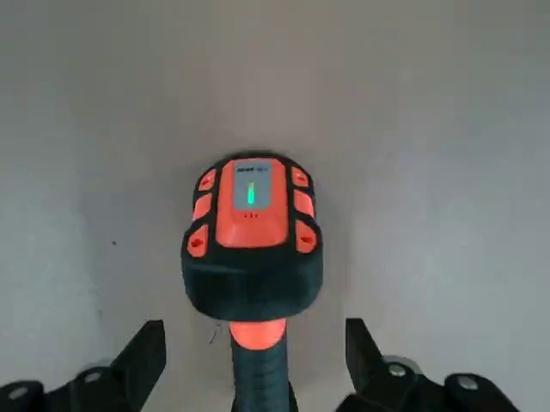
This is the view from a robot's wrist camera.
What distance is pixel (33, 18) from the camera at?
19.5 cm

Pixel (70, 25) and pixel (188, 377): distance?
25.3 cm

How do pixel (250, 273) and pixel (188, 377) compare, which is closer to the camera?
pixel (250, 273)

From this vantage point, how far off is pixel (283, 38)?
20.0 cm

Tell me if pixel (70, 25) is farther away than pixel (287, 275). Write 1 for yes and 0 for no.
1

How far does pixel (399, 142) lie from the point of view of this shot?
21.6 cm

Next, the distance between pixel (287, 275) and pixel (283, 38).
14.3 cm

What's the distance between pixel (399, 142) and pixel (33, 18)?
23.4 cm

